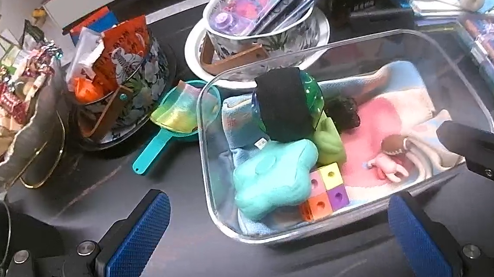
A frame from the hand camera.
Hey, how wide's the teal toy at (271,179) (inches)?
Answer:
2.6 in
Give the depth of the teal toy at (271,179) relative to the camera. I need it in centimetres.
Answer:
18.4 cm
